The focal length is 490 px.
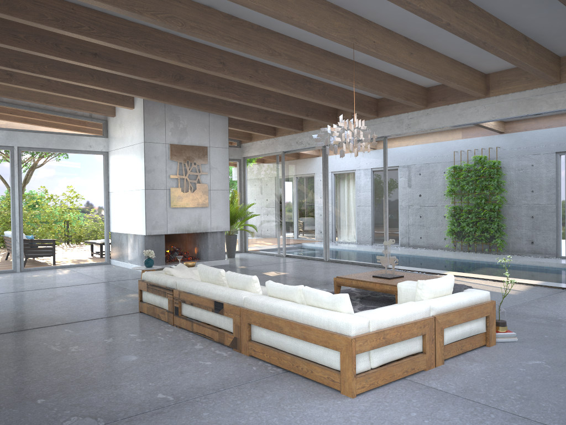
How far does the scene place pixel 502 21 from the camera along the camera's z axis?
6.26 meters

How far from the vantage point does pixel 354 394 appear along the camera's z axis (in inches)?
134

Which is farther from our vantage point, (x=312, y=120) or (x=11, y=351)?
(x=312, y=120)

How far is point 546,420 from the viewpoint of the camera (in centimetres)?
301

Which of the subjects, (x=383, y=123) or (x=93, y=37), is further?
(x=383, y=123)

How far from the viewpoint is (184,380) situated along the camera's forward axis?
12.5ft

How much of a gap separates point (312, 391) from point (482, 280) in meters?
5.85

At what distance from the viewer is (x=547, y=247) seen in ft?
38.3

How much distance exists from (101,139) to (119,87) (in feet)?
9.28

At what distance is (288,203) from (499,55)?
23.2 feet

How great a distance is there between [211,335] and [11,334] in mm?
2237

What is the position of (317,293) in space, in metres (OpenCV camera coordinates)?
(0.28, 0.65, 3.96)

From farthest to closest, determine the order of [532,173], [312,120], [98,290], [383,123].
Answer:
[532,173] → [312,120] → [383,123] → [98,290]

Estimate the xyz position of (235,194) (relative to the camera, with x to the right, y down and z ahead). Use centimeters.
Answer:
(-124, -47, 1275)

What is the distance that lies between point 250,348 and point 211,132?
745 cm

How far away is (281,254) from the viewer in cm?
1286

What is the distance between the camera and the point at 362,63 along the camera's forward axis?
809 cm

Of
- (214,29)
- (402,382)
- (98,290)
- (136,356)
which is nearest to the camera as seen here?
(402,382)

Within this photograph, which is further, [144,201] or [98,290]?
[144,201]

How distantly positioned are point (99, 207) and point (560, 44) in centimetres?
976

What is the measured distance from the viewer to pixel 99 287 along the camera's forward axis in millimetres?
8306

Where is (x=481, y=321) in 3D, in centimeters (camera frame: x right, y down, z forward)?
(183, 100, 451)

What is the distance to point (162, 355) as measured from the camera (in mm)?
4450
